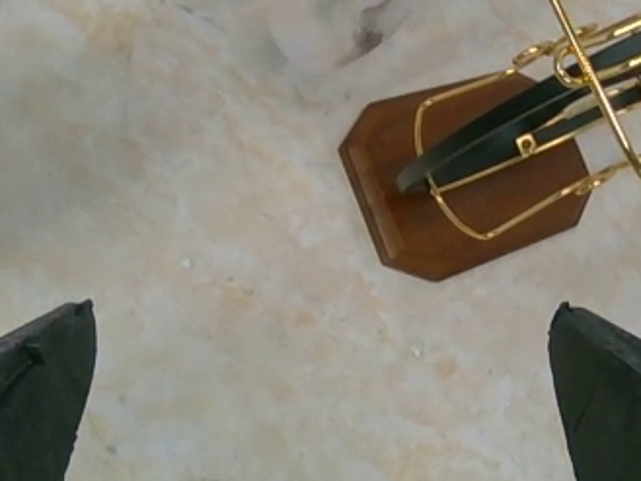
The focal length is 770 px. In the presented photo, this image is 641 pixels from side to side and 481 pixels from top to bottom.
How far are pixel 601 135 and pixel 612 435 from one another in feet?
1.935

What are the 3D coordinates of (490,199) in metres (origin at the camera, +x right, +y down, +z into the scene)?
(0.128, -0.031, 0.572)

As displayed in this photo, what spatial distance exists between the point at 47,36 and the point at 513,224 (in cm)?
34.9

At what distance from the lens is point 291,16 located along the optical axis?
444 millimetres

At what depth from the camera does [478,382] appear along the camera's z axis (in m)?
0.548

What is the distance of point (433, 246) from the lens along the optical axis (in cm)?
53.9

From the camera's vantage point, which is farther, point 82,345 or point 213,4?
point 213,4

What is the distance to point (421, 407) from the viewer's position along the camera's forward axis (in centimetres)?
52.5

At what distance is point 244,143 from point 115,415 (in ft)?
0.633

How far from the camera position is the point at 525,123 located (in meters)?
0.351

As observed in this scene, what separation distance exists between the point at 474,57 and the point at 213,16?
0.722 feet

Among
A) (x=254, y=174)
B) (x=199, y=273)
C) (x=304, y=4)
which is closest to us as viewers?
(x=304, y=4)

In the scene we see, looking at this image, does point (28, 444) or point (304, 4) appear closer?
point (28, 444)

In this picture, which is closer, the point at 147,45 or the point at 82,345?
the point at 82,345

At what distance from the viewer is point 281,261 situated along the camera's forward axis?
1.663ft

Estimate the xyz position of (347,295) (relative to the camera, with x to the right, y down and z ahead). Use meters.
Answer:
(0.019, 0.037, 0.522)

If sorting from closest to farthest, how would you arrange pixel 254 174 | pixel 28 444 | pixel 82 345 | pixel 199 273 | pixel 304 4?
pixel 28 444
pixel 82 345
pixel 304 4
pixel 199 273
pixel 254 174

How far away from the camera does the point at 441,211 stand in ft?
1.797

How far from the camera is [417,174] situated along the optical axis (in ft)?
1.354

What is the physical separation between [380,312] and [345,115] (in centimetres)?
14.5

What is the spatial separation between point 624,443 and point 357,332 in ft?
1.333

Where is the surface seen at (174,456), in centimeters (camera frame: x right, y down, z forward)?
(-8.5, 12.6, 45.1)

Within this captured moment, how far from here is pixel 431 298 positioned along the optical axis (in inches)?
21.57
